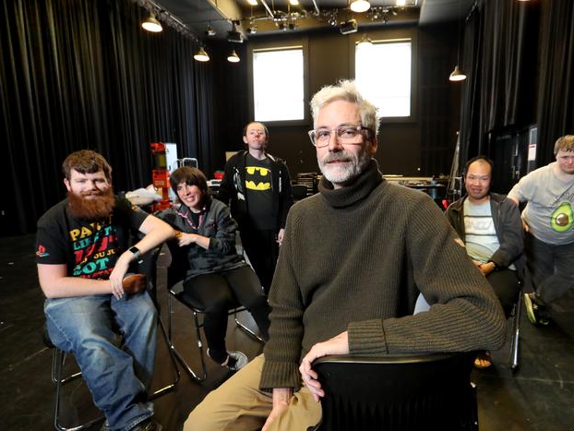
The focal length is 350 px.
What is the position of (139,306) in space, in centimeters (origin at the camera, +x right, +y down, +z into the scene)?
(-77, 48, 186)

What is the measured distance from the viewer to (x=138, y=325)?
1818 mm

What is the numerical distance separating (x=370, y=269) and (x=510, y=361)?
186cm

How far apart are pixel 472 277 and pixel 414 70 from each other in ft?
33.5

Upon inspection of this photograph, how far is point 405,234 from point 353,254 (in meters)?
0.16

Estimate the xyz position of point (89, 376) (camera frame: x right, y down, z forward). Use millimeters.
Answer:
(-865, 705, 1562)

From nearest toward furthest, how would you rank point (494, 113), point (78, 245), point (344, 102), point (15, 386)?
1. point (344, 102)
2. point (78, 245)
3. point (15, 386)
4. point (494, 113)

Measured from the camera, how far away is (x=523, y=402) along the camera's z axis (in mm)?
1898

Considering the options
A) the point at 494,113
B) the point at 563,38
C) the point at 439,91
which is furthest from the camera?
the point at 439,91

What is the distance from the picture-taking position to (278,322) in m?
1.20

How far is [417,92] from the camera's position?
974cm

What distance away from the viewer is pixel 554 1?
4.51 metres

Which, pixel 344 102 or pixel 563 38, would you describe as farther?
pixel 563 38

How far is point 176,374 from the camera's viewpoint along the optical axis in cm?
221

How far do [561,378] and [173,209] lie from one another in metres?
2.63

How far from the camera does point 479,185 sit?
222cm

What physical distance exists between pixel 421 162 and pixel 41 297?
30.7 feet

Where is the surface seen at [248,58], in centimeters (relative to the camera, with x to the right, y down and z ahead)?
(-114, -467, 1046)

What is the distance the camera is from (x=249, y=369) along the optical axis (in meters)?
1.27

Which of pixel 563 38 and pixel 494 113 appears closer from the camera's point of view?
pixel 563 38

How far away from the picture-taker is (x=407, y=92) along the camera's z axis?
9862mm

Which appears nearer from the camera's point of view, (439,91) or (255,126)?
(255,126)

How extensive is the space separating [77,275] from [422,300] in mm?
1645
